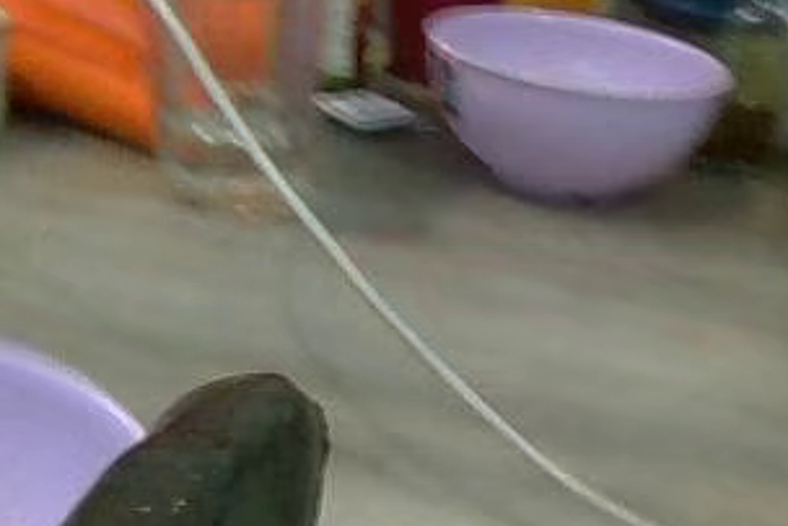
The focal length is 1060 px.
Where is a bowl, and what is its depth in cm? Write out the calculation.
Location: (584, 107)
Opposite edges: (441, 104), (719, 104)
Size in the image = 719 - 441 = 278 px
True size ≈ 12.0 cm
Depth = focal length × true size / size in the image = 1060 × 12.0 / 278 = 45.8 cm
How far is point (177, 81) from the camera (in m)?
0.396
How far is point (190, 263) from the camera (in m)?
0.359
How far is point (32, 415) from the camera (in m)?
0.187
